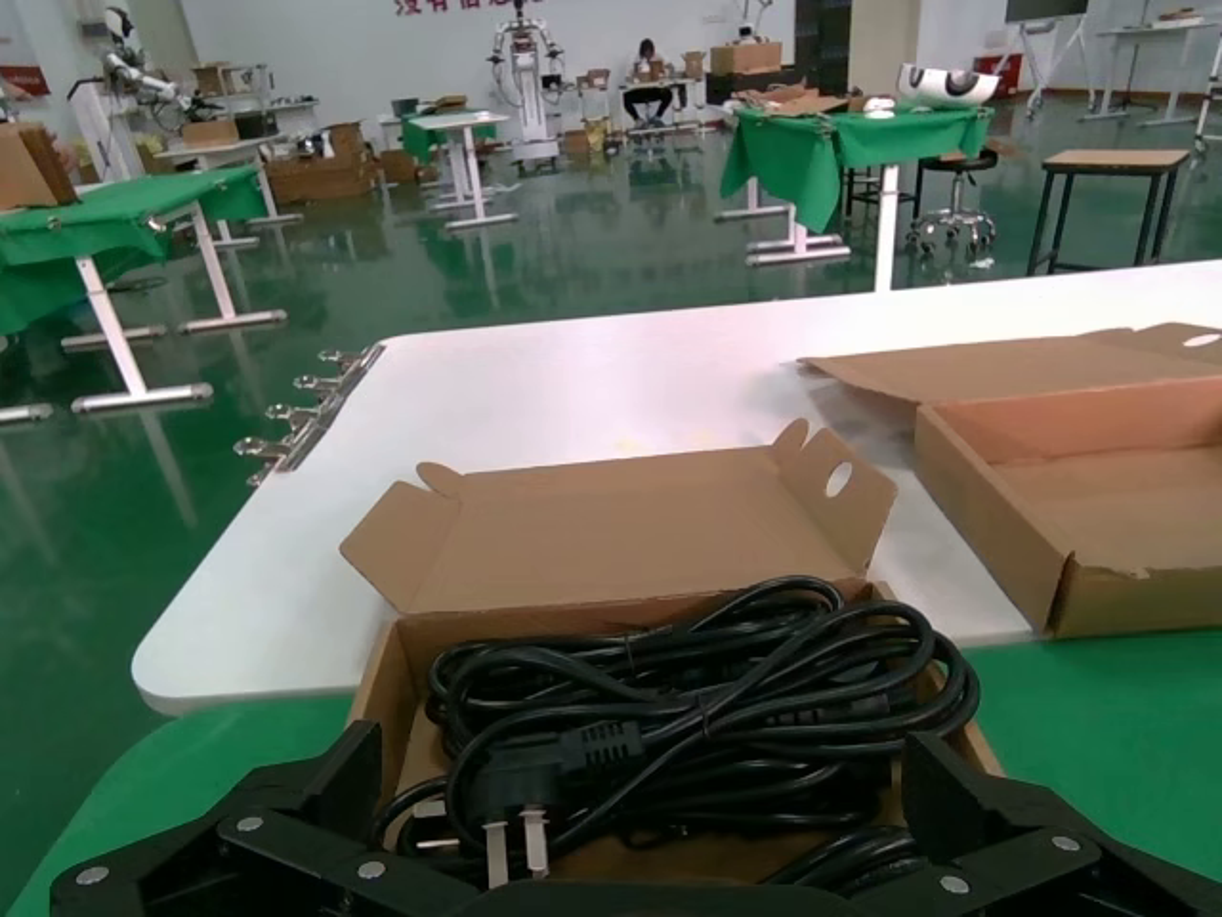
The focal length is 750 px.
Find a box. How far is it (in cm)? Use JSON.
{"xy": [760, 56], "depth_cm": 433.4}
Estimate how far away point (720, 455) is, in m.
0.579
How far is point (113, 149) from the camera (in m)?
4.894
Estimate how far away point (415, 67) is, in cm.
645.5
